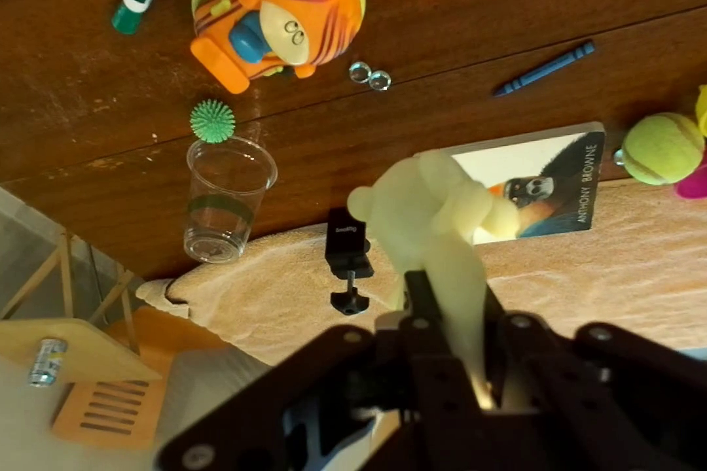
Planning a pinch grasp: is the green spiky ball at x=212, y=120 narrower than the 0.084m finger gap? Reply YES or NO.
YES
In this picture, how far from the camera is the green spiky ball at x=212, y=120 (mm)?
427mm, roughly.
